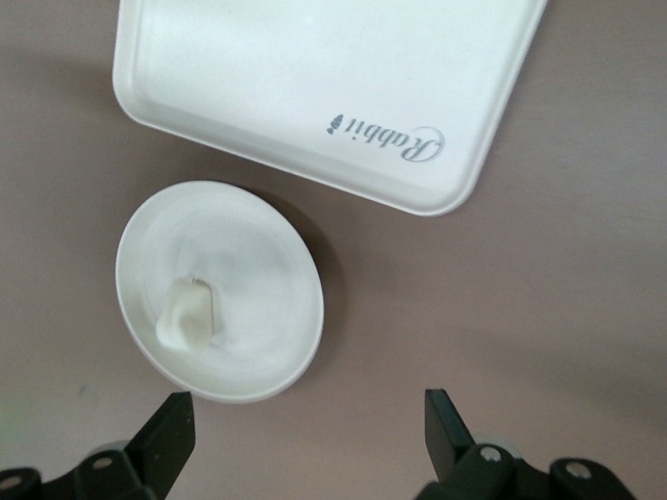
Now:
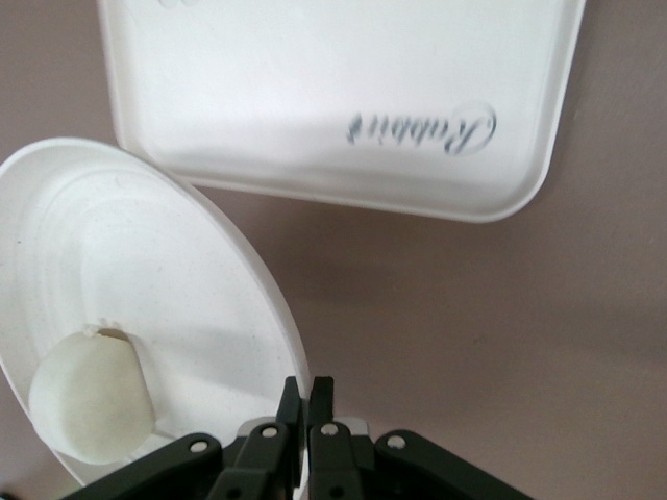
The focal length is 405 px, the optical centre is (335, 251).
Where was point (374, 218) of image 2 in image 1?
[336, 199]
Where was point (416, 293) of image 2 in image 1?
[356, 265]
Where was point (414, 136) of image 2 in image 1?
[380, 141]
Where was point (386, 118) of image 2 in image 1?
[362, 123]
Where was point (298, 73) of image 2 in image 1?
[299, 68]
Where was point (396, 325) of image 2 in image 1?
[335, 289]
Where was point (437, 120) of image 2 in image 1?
[400, 134]
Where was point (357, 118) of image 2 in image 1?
[340, 117]
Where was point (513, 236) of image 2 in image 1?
[437, 232]
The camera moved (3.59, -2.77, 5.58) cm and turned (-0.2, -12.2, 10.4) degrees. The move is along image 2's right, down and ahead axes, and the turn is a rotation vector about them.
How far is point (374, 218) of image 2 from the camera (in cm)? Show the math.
Same point in image 1: (336, 199)
Lens distortion: small
With the camera's turn undone = (336, 199) rotated by (0.2, 12.2, -10.4) degrees = (413, 189)
Parallax in x = 413 - 374 = 39 px
Pixels from centre = 413 - 335 = 78 px
Depth = (focal length * move right - pixels from centre * move ahead) / parallax = (405 * 3.59 - 78 * 5.58) / 39 = (1453.95 - 435.24) / 39 = 1018.71 / 39 = 26.1 cm
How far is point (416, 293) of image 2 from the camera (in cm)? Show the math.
Same point in image 1: (356, 265)
Lens distortion: small
With the camera's turn undone = (356, 265) rotated by (0.2, 12.2, -10.4) degrees = (446, 252)
Parallax in y = 252 - 293 = -41 px
Pixels from centre = 252 - 251 = 1 px
Depth = (focal length * move down - pixels from centre * move ahead) / parallax = (405 * (-2.77) - 1 * 5.58) / (-41) = (-1121.85 - 5.58) / (-41) = -1127.43 / (-41) = 27.5 cm
